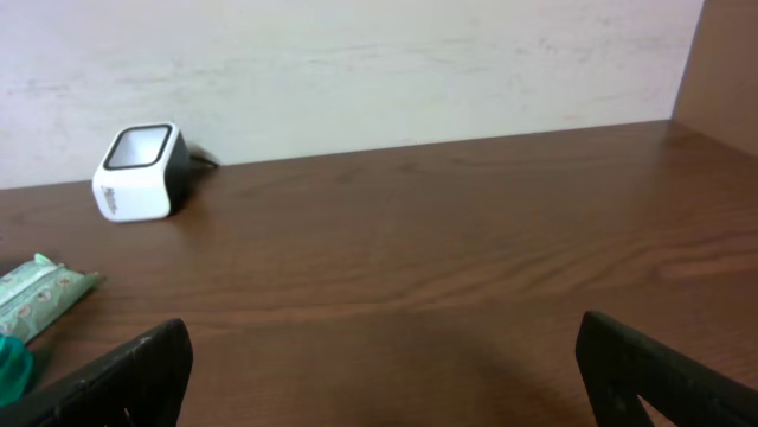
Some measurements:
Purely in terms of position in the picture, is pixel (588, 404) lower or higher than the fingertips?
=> lower
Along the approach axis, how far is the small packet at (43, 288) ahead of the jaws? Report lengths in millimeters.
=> 204 millimeters
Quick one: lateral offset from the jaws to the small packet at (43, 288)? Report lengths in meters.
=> 0.295 meters to the left
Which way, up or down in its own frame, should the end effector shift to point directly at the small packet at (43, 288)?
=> down
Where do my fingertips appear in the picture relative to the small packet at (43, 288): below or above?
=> below
